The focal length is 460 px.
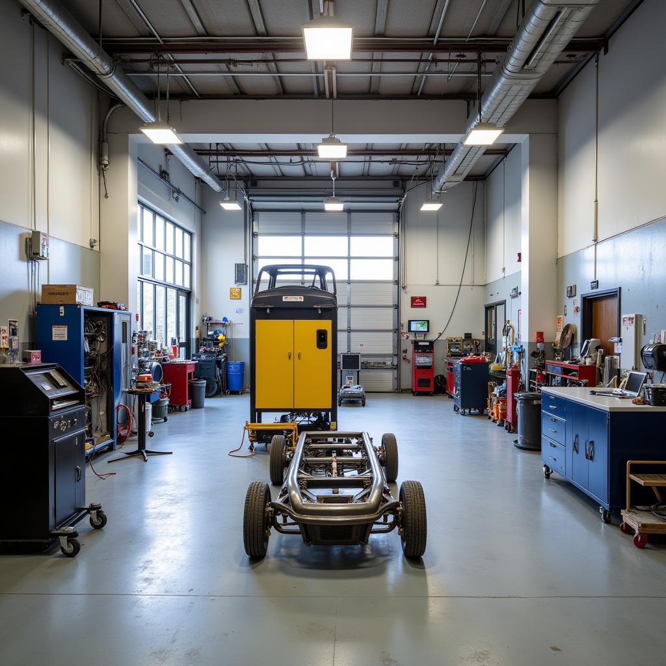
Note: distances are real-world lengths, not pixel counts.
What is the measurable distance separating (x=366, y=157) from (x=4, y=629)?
1022 cm

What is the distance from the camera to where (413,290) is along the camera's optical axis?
1228 cm

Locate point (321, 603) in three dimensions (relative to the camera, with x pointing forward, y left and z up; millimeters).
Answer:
(2564, 64, -1519)

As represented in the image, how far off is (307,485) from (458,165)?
696cm

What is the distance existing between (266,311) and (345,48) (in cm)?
310

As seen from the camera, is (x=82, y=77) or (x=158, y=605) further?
(x=82, y=77)

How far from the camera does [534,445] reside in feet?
20.0

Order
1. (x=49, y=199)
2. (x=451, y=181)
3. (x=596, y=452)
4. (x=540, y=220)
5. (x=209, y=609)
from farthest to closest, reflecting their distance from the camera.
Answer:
(x=451, y=181) > (x=540, y=220) > (x=49, y=199) > (x=596, y=452) > (x=209, y=609)

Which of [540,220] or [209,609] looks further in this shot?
[540,220]

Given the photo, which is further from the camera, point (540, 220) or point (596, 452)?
point (540, 220)

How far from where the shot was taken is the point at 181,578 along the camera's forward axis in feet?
9.36

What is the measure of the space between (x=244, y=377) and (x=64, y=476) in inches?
349

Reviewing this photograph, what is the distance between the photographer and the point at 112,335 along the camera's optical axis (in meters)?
6.02

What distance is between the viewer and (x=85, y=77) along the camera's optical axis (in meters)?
6.53

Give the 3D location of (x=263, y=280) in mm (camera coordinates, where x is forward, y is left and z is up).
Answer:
(12898, 1954, 1477)

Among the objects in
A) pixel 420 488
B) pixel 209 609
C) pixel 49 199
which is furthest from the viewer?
pixel 49 199

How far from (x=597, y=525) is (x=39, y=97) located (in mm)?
7382

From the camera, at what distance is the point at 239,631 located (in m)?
2.33

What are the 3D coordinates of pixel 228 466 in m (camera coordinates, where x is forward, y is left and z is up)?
(5.29, 1.21, -1.55)

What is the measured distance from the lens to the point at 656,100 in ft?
15.9

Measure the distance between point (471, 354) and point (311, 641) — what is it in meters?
10.2

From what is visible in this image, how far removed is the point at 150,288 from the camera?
9.30 m

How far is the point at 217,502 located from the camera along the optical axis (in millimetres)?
4168
